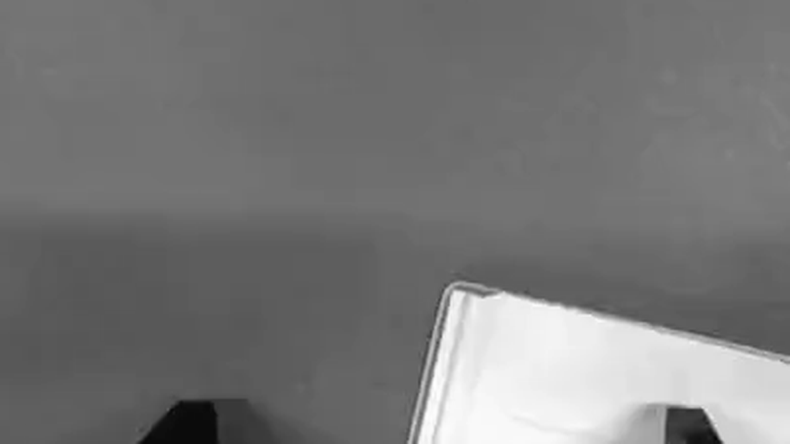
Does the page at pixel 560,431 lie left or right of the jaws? right
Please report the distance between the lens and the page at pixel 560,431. 6 inches
